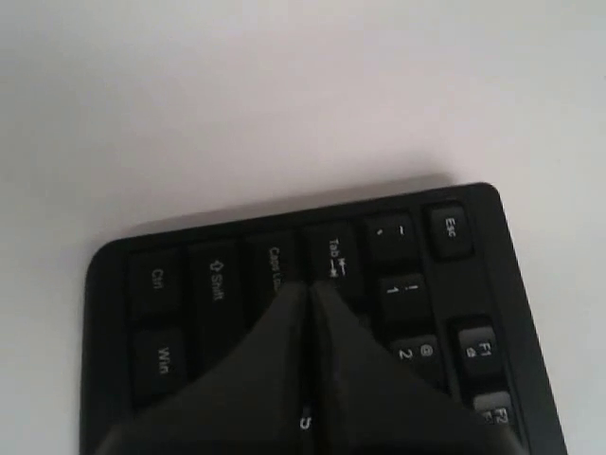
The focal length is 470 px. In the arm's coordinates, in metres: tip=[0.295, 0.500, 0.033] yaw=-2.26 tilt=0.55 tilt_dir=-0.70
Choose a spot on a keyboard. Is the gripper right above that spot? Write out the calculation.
Keyboard: at (216, 282)
Going straight down, the gripper lands at: (303, 328)
Offset right in the picture ≈ -0.028 m
Offset up in the picture ≈ 0.015 m
Picture right, in the arm's axes = (cos(yaw), sin(yaw)) = (cos(-2.26), sin(-2.26)) = (-0.636, -0.772)
Picture up, in the arm's axes = (-sin(yaw), cos(yaw)) = (0.772, -0.636)
Move = offset right × picture right + offset up × picture up = -0.028 × (-0.636, -0.772) + 0.015 × (0.772, -0.636) = (0.029, 0.012) m
Target = tip + move = (0.295, 0.500) + (0.029, 0.012) = (0.324, 0.512) m
Distance to move = √(0.029² + 0.012²) = 0.031 m
Lined up (within 0.02 m)? 0.031 ≥ 0.02, so no
